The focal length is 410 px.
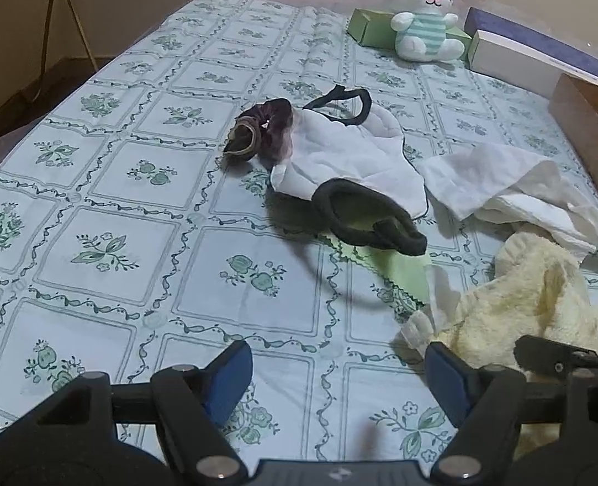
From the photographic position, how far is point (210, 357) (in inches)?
8.39

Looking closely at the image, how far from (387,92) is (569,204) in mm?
261

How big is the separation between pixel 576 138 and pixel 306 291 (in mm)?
445

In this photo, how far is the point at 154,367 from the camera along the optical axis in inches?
8.06

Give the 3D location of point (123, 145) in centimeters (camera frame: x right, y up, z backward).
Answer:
(-15.4, 8.4, -33.0)

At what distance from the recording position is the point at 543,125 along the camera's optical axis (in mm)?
480

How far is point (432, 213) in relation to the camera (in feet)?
1.03

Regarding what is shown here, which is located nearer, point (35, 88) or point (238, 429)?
point (238, 429)

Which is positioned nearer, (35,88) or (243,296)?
(243,296)

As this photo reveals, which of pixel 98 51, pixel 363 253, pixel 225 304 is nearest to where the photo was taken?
pixel 225 304

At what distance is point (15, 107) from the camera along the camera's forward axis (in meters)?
1.22

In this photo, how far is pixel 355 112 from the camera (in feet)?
1.35

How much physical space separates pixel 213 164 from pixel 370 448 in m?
0.24

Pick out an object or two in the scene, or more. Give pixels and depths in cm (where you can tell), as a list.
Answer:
- white plush bunny [422,9]: 50.5 cm
- dark scrunchie [262,131]: 30.7 cm
- green box [372,26]: 55.7 cm
- black hair band [379,225]
- floral tablecloth [91,252]: 24.9 cm
- green cloth [395,274]: 26.6 cm

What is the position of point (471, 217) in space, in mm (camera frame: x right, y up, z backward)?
(141, 22, -318)

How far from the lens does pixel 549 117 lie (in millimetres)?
508

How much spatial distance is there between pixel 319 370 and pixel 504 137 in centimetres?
37.2

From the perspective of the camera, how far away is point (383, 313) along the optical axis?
0.805ft
